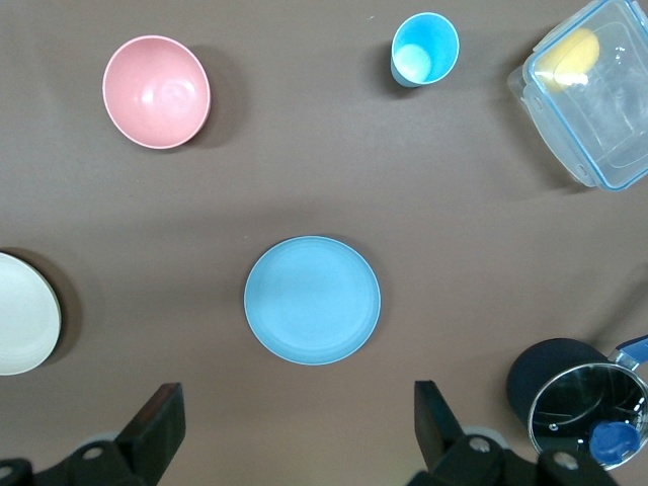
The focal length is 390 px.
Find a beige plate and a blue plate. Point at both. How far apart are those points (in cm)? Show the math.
Beige plate: at (23, 314), depth ≈ 58.9 cm
Blue plate: at (311, 300), depth ≈ 59.3 cm
Gap across the image ≈ 43.8 cm
Depth gap = 59.3 - 58.9 = 0.4 cm
Straight-line distance = √(gap across the image² + depth gap²) = √(43.8² + 0.4²) = 43.8 cm
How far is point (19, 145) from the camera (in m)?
0.562
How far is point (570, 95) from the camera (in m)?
0.476
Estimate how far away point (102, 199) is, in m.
0.574
